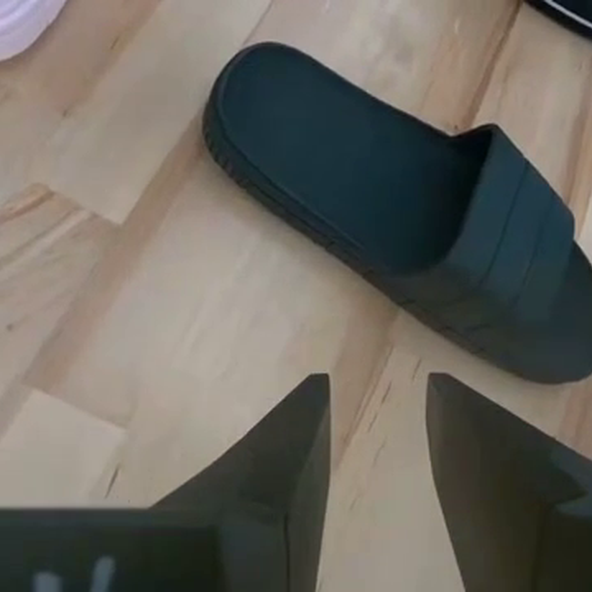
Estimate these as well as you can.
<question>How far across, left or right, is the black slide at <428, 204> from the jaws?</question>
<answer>right 3.5 cm</answer>
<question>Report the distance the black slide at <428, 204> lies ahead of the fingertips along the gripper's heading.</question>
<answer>17.3 cm</answer>
